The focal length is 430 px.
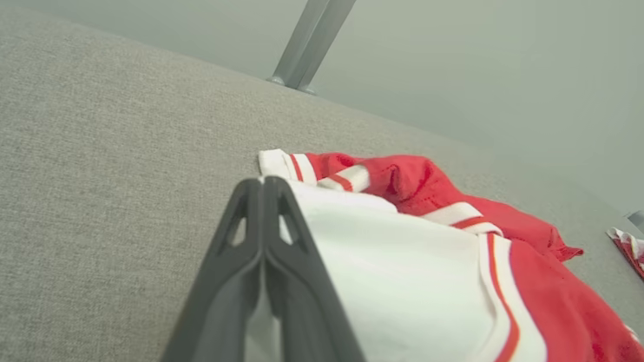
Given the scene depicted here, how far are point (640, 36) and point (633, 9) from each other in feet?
0.235

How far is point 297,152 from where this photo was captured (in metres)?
0.336

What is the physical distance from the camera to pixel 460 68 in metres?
0.838

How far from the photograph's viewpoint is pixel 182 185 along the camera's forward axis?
0.809 ft

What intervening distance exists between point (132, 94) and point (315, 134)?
159mm

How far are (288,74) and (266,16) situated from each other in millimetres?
115

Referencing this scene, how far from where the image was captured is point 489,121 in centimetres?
94.5

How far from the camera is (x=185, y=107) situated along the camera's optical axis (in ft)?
1.019

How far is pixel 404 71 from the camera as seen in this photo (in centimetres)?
81.4

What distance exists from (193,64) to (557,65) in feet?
2.500

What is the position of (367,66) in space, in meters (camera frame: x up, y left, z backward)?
(0.209, -0.081, -0.790)

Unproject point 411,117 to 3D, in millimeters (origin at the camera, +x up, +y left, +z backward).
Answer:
(129, -176, -891)

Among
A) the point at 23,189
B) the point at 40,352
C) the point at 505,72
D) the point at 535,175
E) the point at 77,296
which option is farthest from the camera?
the point at 505,72

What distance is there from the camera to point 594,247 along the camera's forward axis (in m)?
0.492

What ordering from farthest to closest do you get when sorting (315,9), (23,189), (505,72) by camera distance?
(505,72)
(315,9)
(23,189)

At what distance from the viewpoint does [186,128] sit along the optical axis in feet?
0.949

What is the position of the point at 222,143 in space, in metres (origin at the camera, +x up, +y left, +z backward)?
(0.027, 0.071, -0.297)

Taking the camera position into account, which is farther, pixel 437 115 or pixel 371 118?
pixel 437 115

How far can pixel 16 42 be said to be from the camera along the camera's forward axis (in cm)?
27.2

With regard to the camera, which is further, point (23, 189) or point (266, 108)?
point (266, 108)

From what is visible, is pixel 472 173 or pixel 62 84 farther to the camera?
pixel 472 173

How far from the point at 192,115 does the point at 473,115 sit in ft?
2.434

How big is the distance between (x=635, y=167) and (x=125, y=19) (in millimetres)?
1201
